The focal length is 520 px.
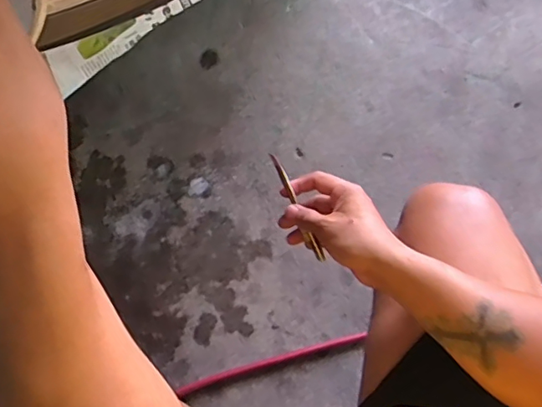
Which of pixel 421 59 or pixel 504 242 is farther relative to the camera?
pixel 421 59

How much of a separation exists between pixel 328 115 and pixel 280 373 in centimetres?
45.5

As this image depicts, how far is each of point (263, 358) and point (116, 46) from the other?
1.766 ft

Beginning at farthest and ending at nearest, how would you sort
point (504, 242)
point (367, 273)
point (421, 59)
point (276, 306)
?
point (421, 59) → point (276, 306) → point (504, 242) → point (367, 273)

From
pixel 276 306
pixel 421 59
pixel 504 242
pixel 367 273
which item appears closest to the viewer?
pixel 367 273

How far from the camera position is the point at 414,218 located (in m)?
0.598

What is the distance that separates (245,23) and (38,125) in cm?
85.8

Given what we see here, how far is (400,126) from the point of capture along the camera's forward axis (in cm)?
93.3

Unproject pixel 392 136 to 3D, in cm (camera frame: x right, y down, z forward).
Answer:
(21.9, -12.1, 93.3)

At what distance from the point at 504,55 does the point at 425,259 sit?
66.1 cm

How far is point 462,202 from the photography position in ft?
1.953

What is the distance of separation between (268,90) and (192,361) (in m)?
0.491

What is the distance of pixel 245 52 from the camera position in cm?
98.4

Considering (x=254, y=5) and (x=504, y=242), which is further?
(x=254, y=5)

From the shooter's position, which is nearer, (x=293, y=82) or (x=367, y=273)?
(x=367, y=273)

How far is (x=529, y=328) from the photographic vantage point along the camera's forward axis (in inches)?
17.74

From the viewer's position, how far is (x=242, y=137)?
0.946 meters

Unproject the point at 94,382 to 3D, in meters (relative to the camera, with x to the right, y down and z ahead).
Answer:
(-0.078, 0.079, 0.235)

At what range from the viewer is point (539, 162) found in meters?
0.915

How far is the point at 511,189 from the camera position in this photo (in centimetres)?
92.2

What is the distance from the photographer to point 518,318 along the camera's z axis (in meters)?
0.457

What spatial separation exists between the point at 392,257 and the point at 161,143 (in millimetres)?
561

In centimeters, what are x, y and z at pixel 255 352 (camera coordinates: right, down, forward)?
(-2.5, 24.3, 86.2)
